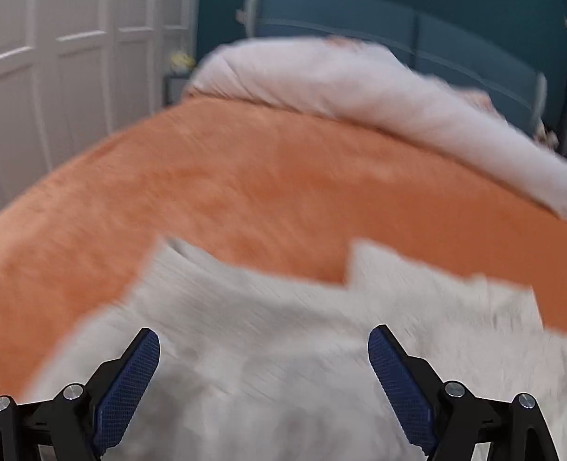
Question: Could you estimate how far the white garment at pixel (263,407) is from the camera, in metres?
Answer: Roughly 0.152 m.

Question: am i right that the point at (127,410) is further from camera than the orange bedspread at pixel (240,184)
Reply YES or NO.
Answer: NO.

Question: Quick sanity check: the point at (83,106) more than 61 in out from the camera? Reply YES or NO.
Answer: NO.

